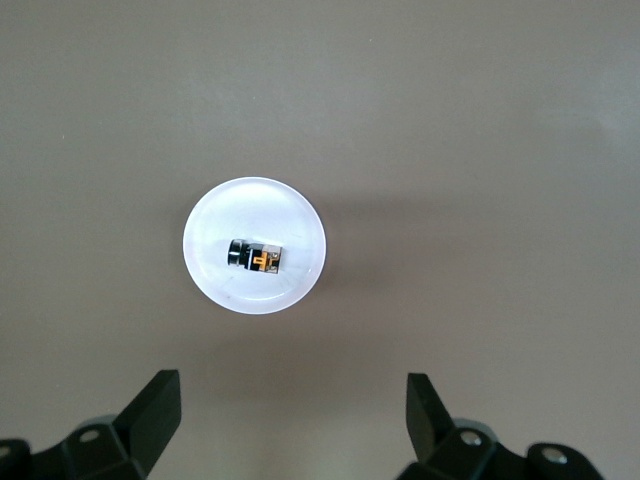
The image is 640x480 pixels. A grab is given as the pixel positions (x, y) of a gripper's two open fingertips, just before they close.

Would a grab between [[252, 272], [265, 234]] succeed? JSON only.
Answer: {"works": true}

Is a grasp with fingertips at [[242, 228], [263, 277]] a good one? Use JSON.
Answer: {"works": true}

